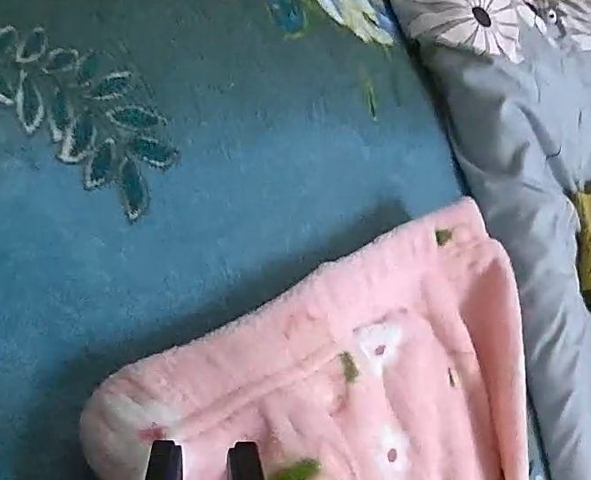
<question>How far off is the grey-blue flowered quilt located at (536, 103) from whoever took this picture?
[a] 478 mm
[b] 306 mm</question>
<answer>[a] 478 mm</answer>
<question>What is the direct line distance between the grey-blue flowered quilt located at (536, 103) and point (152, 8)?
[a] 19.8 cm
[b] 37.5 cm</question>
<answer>[b] 37.5 cm</answer>
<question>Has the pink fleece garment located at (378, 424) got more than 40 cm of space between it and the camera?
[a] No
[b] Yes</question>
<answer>[a] No</answer>
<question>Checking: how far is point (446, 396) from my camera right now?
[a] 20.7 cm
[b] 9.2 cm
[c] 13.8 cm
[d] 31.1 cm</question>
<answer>[d] 31.1 cm</answer>
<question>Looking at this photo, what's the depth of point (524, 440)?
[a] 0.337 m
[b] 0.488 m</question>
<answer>[a] 0.337 m</answer>
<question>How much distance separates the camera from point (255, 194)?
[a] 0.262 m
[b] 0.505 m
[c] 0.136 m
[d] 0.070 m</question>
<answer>[a] 0.262 m</answer>
